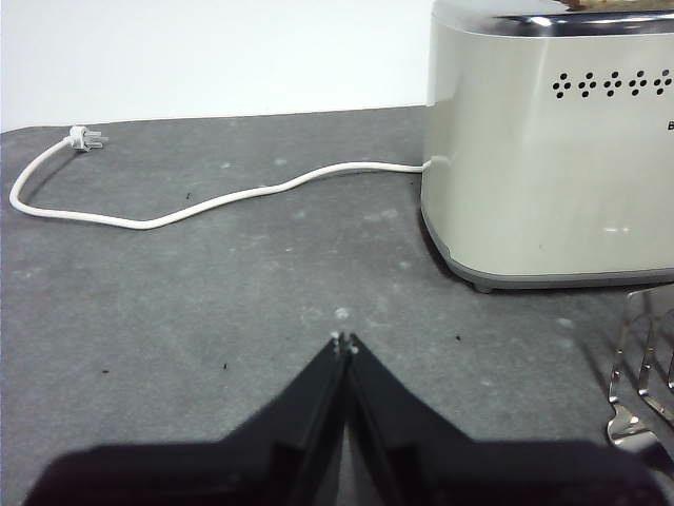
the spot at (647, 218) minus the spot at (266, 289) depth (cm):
-6.4
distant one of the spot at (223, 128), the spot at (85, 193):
spot at (223, 128)
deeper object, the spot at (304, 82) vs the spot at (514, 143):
spot at (304, 82)
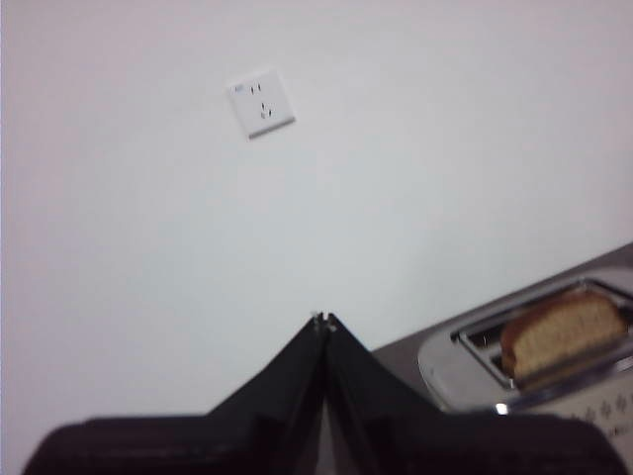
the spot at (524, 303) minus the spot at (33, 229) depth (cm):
-21.8
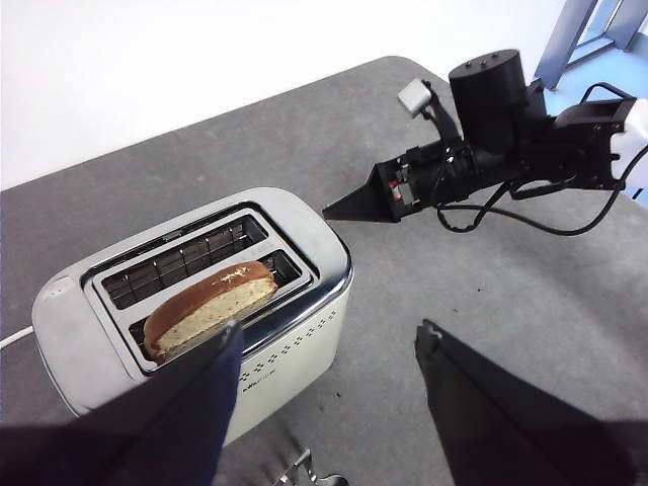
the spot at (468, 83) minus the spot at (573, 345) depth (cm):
-18.1
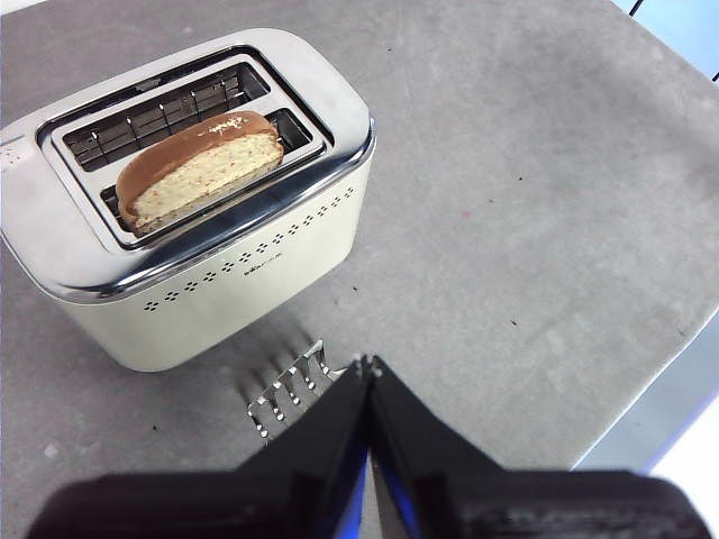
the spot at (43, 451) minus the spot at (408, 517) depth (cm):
34.1
